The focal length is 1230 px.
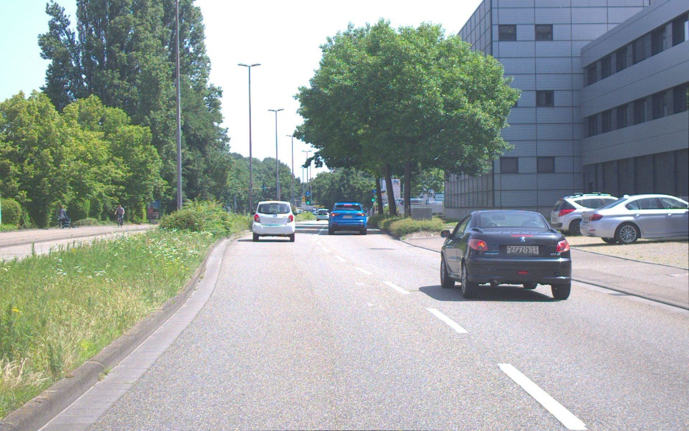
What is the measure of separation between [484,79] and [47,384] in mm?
56950

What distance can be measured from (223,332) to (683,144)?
162ft

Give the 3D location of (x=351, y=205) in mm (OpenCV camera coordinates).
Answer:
(423, -286, 58879)

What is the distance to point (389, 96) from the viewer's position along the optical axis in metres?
64.9

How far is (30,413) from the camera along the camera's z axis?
26.3 ft

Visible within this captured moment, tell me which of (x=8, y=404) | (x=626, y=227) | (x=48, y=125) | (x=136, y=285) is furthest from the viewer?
(x=48, y=125)

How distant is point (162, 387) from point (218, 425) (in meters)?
1.79

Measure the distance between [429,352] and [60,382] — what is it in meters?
4.43

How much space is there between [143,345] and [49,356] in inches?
115

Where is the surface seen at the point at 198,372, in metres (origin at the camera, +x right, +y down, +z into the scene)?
(-1.30, 1.45, 11.10)

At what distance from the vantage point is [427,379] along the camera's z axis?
34.8 ft

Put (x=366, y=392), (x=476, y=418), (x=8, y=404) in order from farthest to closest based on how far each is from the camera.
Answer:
(x=366, y=392), (x=476, y=418), (x=8, y=404)

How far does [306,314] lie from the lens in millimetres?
16799

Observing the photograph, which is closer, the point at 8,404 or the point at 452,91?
the point at 8,404

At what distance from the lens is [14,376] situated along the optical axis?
8.86 metres

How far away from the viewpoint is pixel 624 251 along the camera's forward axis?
3410 cm

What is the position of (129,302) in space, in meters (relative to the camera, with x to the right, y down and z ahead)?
(-2.50, 1.07, 14.46)

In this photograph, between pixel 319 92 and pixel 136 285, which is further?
pixel 319 92

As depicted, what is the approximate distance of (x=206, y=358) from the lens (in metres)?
12.0

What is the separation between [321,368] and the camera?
37.2 ft

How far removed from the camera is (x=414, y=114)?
6278 centimetres

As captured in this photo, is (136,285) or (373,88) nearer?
(136,285)

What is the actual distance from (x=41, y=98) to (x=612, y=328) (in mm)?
67035
